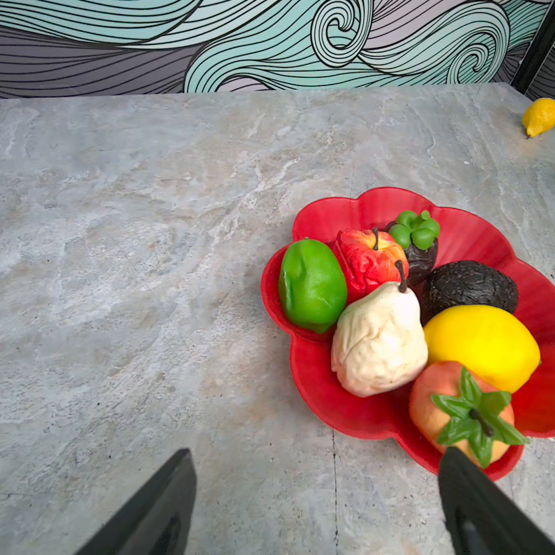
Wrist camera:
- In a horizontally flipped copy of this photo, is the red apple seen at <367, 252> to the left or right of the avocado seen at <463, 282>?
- right
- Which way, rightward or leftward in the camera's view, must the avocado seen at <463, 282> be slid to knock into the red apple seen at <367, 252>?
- leftward
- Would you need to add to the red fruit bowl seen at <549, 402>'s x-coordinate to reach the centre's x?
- no
